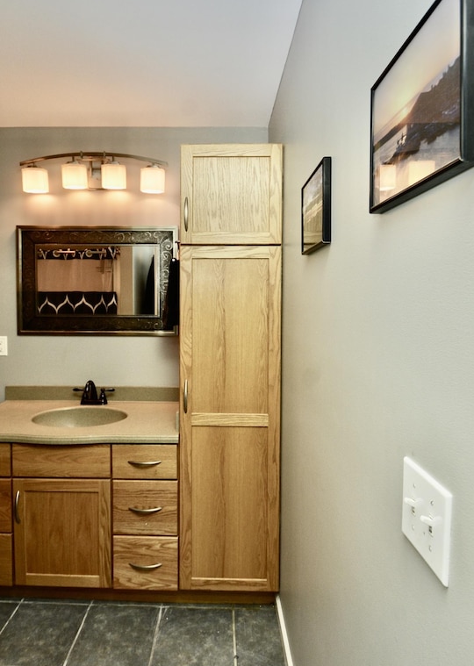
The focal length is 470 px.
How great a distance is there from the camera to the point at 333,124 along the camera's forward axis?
1248 mm

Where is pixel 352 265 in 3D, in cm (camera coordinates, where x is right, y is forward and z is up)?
(26, 107, 15)

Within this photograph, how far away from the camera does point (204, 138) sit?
9.17 ft

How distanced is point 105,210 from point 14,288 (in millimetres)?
725

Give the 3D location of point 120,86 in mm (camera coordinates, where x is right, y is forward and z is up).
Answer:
(-563, 2318, 1190)

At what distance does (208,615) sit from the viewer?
7.10ft

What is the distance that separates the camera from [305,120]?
1640 millimetres

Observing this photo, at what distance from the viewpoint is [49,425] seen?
256cm

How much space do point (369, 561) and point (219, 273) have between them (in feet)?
4.87

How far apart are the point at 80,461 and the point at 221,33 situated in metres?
1.93

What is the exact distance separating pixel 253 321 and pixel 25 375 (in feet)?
5.06

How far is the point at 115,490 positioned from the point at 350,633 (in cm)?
143

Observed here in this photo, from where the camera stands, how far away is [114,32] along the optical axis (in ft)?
6.17

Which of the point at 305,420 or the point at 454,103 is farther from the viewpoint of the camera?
the point at 305,420

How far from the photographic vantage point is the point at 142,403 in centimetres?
280

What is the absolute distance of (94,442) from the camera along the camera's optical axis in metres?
2.17

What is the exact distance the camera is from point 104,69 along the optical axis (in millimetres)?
2164

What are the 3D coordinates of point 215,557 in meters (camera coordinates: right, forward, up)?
(-0.10, 2.20, -1.07)

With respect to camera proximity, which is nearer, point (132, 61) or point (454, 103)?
point (454, 103)

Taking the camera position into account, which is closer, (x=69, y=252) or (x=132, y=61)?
(x=132, y=61)

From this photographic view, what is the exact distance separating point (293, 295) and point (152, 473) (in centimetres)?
107

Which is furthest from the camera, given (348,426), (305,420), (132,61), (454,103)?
(132,61)

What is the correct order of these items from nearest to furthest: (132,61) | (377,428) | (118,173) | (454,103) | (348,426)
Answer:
(454,103) → (377,428) → (348,426) → (132,61) → (118,173)
